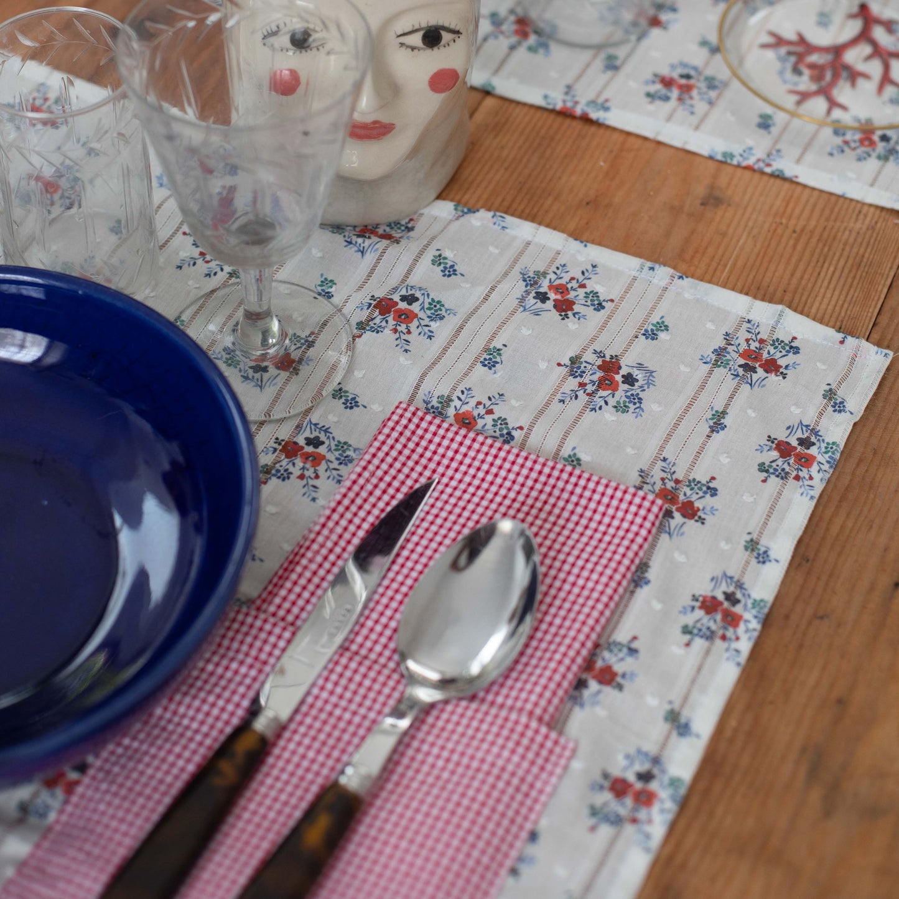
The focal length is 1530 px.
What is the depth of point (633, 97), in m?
0.685
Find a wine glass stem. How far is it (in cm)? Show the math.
Position in the image: (258, 315)
Endpoints: (254, 269), (260, 355)
Apparent size = sqrt((260 - 254)**2 + (355 - 269)**2) = 86 px
Actual size ~ 3.2 cm
Distance = focal length * actual size / apparent size = 1530 * 3.2 / 86 = 56.9 cm
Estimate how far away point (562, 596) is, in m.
0.507
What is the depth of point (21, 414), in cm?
52.0
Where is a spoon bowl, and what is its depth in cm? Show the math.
Position in the image: (470, 612)
Endpoints: (419, 700), (521, 524)
Apparent size = sqrt((521 - 419)**2 + (700 - 524)**2) = 203 px
Actual size ~ 6.5 cm
Distance = focal length * actual size / apparent size = 1530 * 6.5 / 203 = 49.0 cm
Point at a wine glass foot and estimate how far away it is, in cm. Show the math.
Position in the image: (283, 365)
Endpoints: (175, 316), (344, 371)
Apparent size = sqrt((344 - 175)**2 + (371 - 316)**2) = 178 px
Actual size ~ 6.7 cm
Distance = focal length * actual size / apparent size = 1530 * 6.7 / 178 = 57.6 cm
